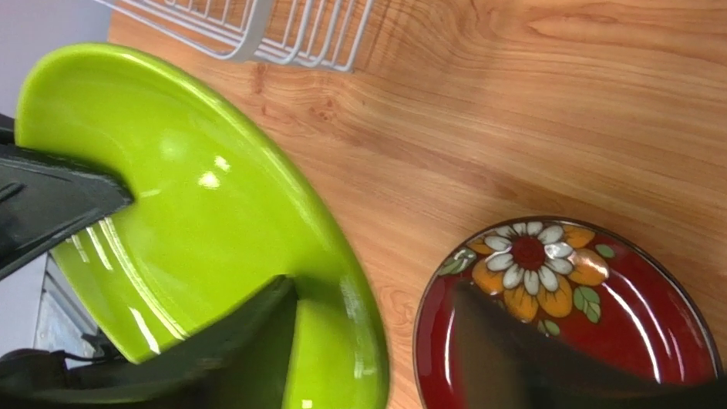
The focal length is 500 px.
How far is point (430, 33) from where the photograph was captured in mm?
328

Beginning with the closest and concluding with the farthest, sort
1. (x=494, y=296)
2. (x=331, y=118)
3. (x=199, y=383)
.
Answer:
(x=199, y=383), (x=494, y=296), (x=331, y=118)

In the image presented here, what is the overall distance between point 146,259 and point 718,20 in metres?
0.271

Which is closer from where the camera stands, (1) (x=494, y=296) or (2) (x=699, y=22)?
(2) (x=699, y=22)

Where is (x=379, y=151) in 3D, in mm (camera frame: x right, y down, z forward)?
(11, -37, 350)

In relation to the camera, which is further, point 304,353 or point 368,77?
point 368,77

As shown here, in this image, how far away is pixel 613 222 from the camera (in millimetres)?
250

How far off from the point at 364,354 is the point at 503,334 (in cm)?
4.9

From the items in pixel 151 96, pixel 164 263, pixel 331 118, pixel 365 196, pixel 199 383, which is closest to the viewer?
pixel 199 383

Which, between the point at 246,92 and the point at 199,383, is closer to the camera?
the point at 199,383

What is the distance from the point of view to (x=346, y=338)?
0.443 feet

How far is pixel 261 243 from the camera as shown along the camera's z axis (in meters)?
0.151

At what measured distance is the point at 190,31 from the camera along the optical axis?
513 millimetres

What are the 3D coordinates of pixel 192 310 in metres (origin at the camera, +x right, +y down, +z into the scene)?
(-0.066, 0.041, 0.191)

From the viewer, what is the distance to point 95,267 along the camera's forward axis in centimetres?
20.3

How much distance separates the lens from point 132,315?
0.672 feet

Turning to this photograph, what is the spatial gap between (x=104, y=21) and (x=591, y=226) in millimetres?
707

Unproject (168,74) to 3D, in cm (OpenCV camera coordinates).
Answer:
(-4.9, -3.2, 12.6)

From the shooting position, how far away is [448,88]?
31.7 centimetres

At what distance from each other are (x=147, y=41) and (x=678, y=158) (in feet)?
1.793

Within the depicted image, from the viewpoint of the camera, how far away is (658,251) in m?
0.236

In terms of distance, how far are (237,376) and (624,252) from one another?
0.683 ft

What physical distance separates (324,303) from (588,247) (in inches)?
6.41
